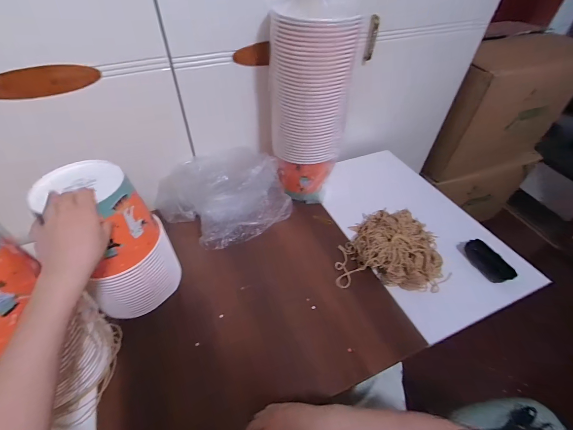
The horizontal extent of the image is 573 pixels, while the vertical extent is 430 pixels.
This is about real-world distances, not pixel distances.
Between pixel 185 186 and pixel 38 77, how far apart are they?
1.079 feet

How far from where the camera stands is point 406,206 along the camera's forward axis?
1.024 meters

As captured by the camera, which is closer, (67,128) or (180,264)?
(180,264)

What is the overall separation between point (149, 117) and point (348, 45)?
0.606 meters

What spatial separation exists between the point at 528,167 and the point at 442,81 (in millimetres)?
1144

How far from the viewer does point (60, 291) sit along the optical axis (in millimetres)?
313

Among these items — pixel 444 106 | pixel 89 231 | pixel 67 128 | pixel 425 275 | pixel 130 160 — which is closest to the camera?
pixel 89 231

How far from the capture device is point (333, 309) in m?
0.587

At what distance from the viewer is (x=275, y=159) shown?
76.7 centimetres

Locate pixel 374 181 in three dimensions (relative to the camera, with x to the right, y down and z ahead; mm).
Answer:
(341, -131, 1114)

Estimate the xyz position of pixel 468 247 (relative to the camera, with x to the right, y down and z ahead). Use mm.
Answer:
(433, 77, 686)

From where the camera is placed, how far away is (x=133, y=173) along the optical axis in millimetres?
878

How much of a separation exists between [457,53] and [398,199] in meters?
0.517

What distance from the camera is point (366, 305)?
0.590 meters

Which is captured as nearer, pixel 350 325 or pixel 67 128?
pixel 350 325

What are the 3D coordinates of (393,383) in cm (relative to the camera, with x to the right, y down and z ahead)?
(22.8, 36.0, 61.3)

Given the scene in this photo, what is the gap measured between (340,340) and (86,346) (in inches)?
17.06

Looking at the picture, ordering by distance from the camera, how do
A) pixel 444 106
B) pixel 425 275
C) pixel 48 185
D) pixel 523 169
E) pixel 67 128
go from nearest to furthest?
pixel 48 185, pixel 425 275, pixel 67 128, pixel 444 106, pixel 523 169

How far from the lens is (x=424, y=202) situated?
3.090ft

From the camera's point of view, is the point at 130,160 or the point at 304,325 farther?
the point at 130,160

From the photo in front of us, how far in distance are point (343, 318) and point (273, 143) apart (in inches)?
17.57

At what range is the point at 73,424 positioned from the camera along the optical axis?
0.444 meters

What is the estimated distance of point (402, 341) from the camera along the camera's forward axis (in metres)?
0.541
